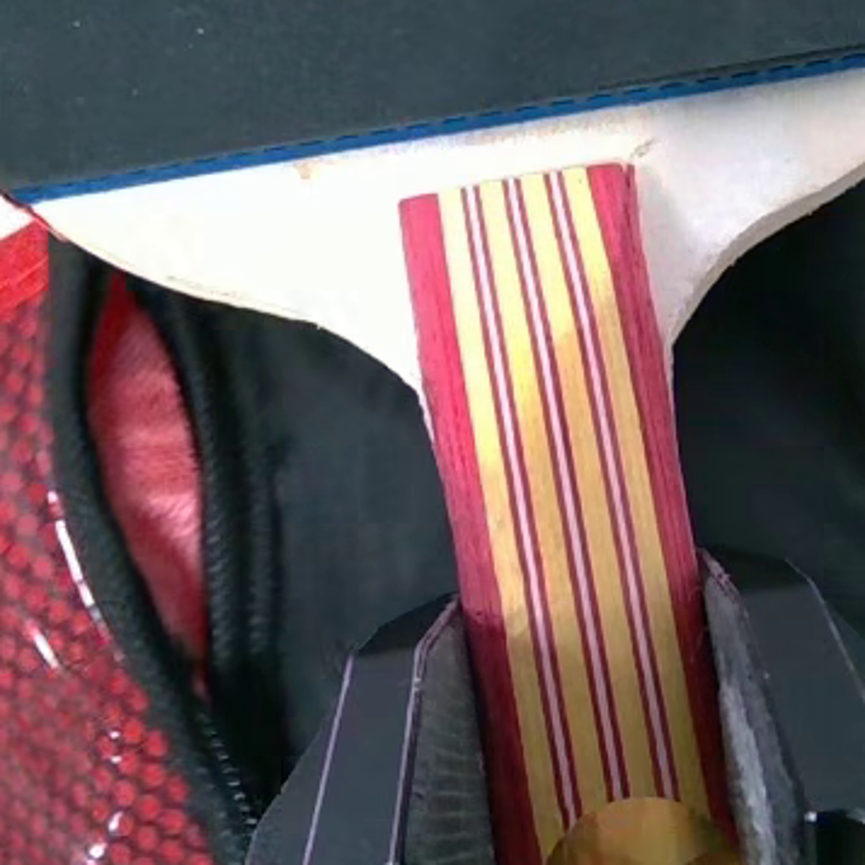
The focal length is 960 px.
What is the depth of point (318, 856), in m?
0.065
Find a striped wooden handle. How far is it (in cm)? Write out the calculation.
Position in the image: (539, 333)
Opposite edges: (469, 626), (697, 599)
Size in pixels = sqrt((697 - 469)**2 + (626 - 599)**2) = 230 px
Real size ~ 2.2 cm
Distance from the camera = focal length * real size / size in pixels = 960 * 2.2 / 230 = 9.2 cm
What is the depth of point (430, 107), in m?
0.099
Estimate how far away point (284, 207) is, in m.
0.102
